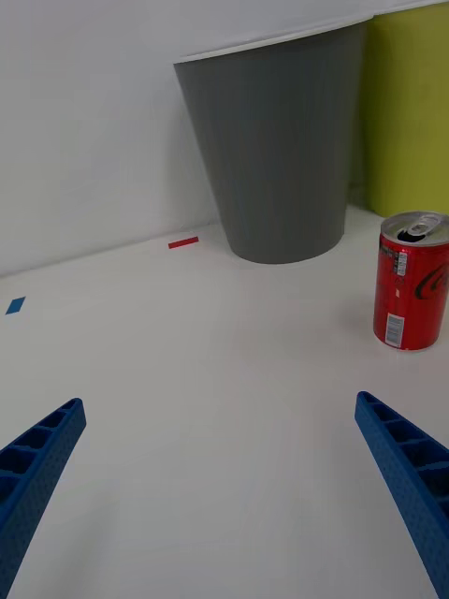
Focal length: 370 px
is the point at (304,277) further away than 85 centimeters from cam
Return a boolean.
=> false
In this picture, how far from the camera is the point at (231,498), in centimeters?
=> about 22.9 centimeters
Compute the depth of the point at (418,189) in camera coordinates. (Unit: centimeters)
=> about 44.7 centimeters
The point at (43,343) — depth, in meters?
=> about 0.415 meters
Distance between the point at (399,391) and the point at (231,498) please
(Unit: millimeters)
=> about 143 millimeters
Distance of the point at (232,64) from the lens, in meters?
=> about 0.315 meters
